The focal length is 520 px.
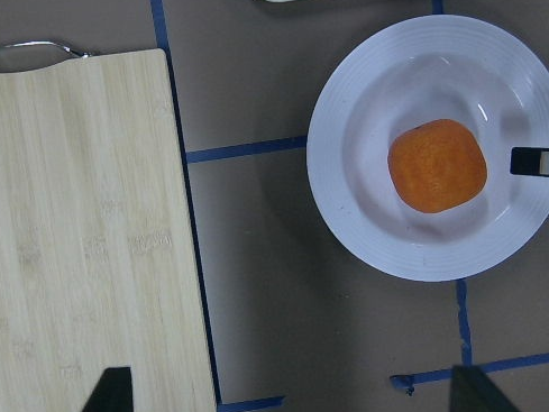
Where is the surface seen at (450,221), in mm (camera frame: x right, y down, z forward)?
(158, 14, 476)

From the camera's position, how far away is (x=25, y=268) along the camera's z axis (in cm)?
44.4

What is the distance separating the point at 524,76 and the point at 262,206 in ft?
0.815

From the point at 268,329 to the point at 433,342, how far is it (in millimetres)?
158

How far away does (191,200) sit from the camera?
18.10 inches

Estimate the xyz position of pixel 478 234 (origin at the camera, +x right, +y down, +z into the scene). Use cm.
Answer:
(18.1, 2.5, 47.3)

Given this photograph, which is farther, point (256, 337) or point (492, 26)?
point (256, 337)

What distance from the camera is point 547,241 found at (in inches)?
19.70

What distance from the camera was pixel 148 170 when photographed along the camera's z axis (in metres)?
0.442

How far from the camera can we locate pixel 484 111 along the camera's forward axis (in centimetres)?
46.6

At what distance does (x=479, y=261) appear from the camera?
1.545 feet

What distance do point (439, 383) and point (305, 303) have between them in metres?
0.153

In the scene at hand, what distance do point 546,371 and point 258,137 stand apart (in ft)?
1.176

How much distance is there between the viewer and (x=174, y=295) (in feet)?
1.513

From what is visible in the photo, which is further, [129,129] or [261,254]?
[261,254]

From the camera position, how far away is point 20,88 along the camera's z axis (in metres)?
0.424

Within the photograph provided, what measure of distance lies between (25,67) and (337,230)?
0.299m

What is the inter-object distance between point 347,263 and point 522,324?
18.1 centimetres

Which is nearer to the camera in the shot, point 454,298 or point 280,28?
point 280,28

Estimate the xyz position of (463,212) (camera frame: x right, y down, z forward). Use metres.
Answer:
(0.170, 0.006, 0.477)

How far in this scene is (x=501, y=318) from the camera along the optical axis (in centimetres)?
50.7
